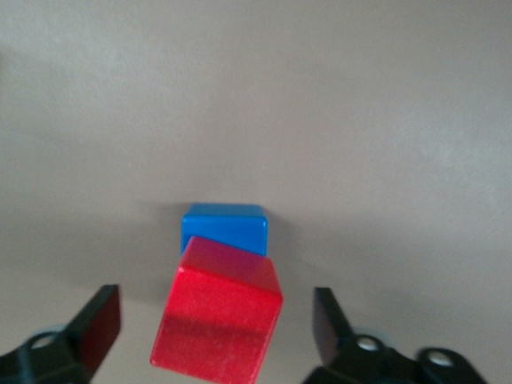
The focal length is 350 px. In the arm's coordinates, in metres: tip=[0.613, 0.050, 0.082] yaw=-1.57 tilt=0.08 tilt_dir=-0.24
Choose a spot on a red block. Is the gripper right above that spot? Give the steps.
Red block: at (218, 318)
Going straight down, the gripper lands at: (220, 297)
Error right in the image ≈ -0.001 m
Error up in the image ≈ -0.004 m
Image right, in the arm's axes = (cos(yaw), sin(yaw)) = (cos(-1.57), sin(-1.57)) = (0.001, -1.000)
Image up, in the arm's axes = (-sin(yaw), cos(yaw)) = (1.000, 0.001)
Move = error right × image right + error up × image up = -0.001 × (0.001, -1.000) + (-0.004) × (1.000, 0.001) = (-0.004, 0.001) m
Goal = tip + move = (0.613, 0.050) + (-0.004, 0.001) = (0.609, 0.051) m
Distance to move = √((-0.004)² + 0.001²) = 0.004 m
Lined up (within 0.02 m)? 0.004 < 0.02, so yes
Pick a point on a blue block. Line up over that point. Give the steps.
Blue block: at (223, 226)
Going straight down, the gripper lands at: (220, 297)
Error right in the image ≈ 0.001 m
Error up in the image ≈ 0.027 m
Image right, in the arm's axes = (cos(yaw), sin(yaw)) = (cos(-1.57), sin(-1.57)) = (0.001, -1.000)
Image up, in the arm's axes = (-sin(yaw), cos(yaw)) = (1.000, 0.001)
Move = error right × image right + error up × image up = 0.001 × (0.001, -1.000) + 0.027 × (1.000, 0.001) = (0.027, -0.001) m
Goal = tip + move = (0.613, 0.050) + (0.027, -0.001) = (0.640, 0.049) m
Distance to move = √(0.027² + (-0.001)²) = 0.027 m
Lined up already (within 0.02 m)? 0.027 ≥ 0.02, so no
